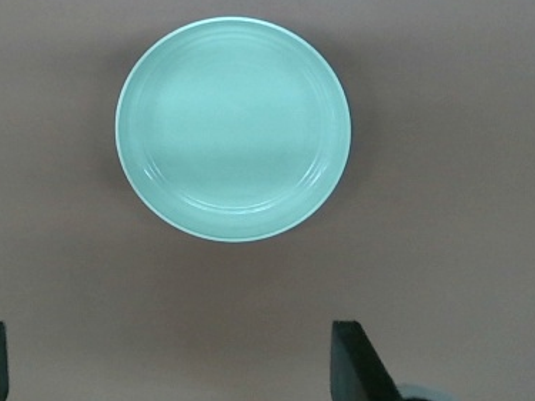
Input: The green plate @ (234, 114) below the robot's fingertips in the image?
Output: no
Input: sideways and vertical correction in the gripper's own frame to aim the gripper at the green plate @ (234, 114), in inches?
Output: 1.4 in right, then 1.7 in up
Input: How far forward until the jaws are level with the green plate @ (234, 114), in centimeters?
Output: around 32.1 cm
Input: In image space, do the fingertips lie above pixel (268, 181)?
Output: no
